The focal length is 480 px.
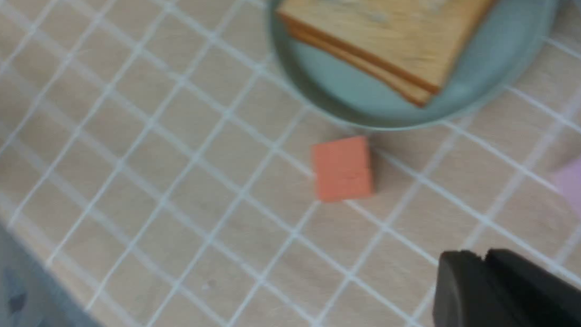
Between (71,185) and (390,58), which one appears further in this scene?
(71,185)

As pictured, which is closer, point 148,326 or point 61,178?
point 148,326

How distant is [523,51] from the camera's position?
1.004 ft

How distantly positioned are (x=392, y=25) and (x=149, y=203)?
214 mm

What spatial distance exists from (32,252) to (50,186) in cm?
5.4

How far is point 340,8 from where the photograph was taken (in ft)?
1.000

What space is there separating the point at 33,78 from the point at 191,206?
0.181 m

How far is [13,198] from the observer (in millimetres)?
387

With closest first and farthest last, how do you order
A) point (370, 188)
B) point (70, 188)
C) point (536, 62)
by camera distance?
point (370, 188), point (536, 62), point (70, 188)

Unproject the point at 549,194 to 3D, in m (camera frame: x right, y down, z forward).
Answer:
(0.162, 0.020, 0.303)

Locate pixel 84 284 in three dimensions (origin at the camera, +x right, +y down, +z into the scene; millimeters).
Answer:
(-156, 92, 363)

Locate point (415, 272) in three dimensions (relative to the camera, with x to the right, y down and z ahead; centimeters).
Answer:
(8.1, 7.1, 31.2)

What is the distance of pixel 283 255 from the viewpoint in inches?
13.10

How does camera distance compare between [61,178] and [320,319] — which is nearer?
[320,319]

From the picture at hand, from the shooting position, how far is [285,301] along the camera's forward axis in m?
0.327

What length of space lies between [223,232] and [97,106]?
148 mm

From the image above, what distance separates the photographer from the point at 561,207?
0.986ft

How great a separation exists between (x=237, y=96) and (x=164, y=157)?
0.072 meters

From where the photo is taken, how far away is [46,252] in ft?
1.229

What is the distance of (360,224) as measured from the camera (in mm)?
325

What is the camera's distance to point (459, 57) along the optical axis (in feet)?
1.066

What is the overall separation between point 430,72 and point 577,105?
10.2cm

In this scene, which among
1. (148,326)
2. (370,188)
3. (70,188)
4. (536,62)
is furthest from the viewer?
(70,188)
